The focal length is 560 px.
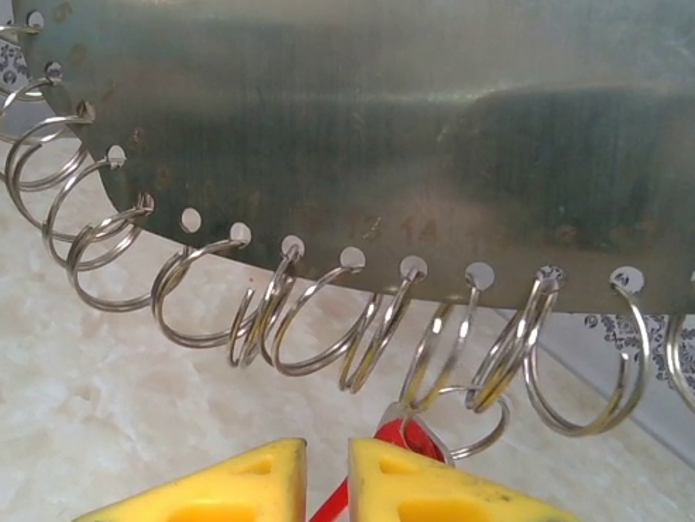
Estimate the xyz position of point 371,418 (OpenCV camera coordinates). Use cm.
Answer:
(1.8, 11.9, 42.3)

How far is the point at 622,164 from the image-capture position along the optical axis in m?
0.074

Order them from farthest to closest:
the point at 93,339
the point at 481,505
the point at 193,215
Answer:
the point at 93,339 → the point at 193,215 → the point at 481,505

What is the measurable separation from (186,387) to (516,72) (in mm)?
353

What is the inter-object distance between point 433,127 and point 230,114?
3.2cm

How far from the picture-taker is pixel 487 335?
58.9 centimetres

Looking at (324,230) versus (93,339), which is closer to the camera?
(324,230)

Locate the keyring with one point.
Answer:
(412,439)

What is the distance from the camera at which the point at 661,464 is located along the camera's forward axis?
50.9 centimetres

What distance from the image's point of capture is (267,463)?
81 millimetres

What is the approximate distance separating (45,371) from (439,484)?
34.5cm

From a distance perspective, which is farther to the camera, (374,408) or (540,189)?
(374,408)

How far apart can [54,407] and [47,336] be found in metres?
0.063

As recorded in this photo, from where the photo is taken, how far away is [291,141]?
85mm

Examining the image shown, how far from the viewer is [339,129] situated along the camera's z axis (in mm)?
82

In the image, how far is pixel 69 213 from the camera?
1.632 ft

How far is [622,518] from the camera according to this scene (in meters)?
0.431

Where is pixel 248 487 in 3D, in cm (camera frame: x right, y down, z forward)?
(-1.3, 3.0, 7.3)
